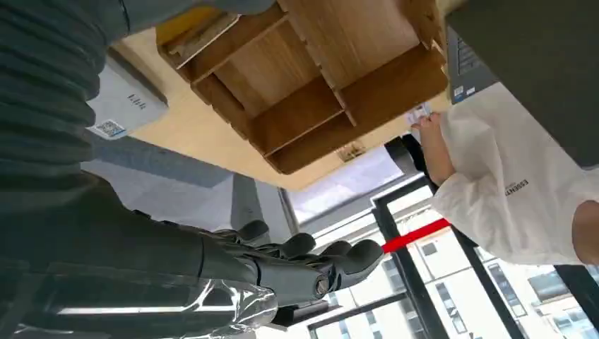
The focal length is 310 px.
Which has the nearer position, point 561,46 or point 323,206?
point 561,46

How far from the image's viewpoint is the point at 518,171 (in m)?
0.925

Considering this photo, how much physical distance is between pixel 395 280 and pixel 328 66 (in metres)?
3.602

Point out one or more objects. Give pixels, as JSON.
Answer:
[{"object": "card", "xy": [417, 112]}]

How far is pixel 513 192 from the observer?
0.920 m

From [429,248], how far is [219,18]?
3.711 metres

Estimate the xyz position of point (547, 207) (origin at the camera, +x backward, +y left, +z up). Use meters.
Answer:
(-0.885, -0.725, -0.104)

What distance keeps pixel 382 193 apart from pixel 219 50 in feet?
11.437

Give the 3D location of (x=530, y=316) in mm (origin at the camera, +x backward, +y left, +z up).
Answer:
(-2907, -2211, -1395)

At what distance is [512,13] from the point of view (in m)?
0.355

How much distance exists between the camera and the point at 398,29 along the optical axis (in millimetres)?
299

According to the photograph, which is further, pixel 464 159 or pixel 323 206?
pixel 323 206

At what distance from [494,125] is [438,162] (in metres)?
0.225

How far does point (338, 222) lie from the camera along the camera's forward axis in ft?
12.268

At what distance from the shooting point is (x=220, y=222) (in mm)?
2903

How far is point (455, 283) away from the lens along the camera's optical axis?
3232 millimetres

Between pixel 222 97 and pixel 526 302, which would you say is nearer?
pixel 222 97

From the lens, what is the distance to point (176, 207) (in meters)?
2.324
